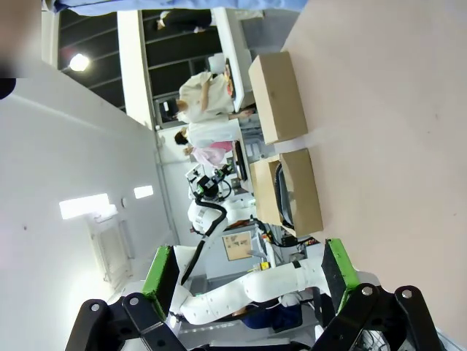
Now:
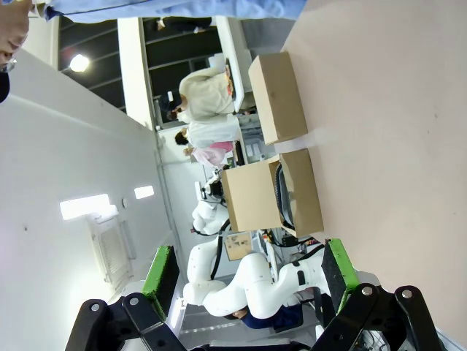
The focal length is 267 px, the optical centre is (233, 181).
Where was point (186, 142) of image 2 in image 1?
[186, 142]
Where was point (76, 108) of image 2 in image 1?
[76, 107]
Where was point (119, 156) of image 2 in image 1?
[118, 156]
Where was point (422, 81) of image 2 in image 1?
[423, 81]
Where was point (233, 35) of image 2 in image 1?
[233, 35]
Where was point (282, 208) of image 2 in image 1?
[282, 207]
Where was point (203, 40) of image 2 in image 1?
[203, 40]
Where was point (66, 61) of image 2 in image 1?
[65, 61]
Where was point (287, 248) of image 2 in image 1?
[287, 248]
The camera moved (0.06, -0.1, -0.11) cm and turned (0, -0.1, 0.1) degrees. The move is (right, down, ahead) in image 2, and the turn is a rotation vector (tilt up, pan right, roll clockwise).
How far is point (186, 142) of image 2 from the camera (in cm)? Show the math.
Match in image 1: (186, 142)
Lens distortion: small
Corrected for the turn = (186, 142) rotated by (0, 0.1, -0.1) degrees = (186, 142)
Disparity in x = 186 - 186 = 0 px, too small to triangulate
Depth ≈ 455.9 cm
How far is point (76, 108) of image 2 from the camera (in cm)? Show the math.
Match in image 1: (76, 107)
Lens distortion: too large to triangulate
Depth ≈ 263.2 cm
